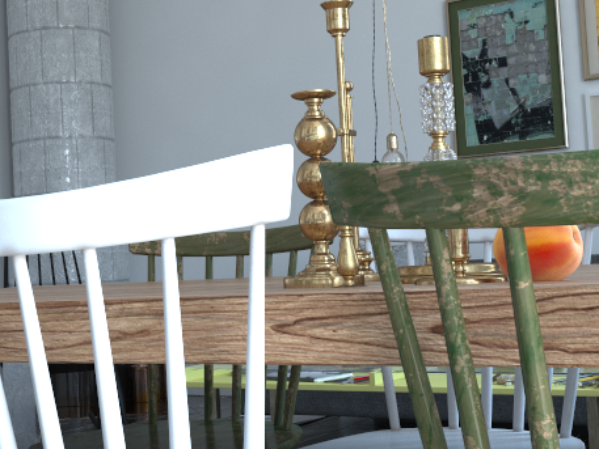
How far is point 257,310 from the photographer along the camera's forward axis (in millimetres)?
969

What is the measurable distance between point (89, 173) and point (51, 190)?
0.24m

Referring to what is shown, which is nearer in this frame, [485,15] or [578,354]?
[578,354]

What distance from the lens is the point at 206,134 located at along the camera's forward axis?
6.63 metres

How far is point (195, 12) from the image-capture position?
6665 mm

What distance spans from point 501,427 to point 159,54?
9.98 feet

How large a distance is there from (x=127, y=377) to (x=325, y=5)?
506cm

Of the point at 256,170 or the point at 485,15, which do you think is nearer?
the point at 256,170

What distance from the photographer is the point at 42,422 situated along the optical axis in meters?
1.00

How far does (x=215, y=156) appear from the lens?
660 cm

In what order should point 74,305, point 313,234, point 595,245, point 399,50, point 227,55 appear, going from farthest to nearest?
point 227,55 → point 399,50 → point 595,245 → point 313,234 → point 74,305

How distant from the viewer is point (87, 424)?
553 cm

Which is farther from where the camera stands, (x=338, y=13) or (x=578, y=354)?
(x=338, y=13)

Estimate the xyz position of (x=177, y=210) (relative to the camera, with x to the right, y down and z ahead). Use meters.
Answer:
(-0.10, -0.01, 0.94)

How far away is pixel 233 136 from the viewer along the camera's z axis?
21.5ft

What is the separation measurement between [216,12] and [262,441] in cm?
580

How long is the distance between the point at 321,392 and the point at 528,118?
1.78 m

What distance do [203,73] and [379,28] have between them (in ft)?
3.61

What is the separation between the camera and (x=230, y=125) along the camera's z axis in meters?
6.56

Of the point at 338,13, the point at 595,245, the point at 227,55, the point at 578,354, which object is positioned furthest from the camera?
the point at 227,55

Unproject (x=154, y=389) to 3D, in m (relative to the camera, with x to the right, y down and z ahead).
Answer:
(-0.29, 0.32, 2.26)

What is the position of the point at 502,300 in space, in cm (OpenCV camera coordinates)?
(16, 6, 93)

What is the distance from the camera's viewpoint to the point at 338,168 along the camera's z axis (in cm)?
92
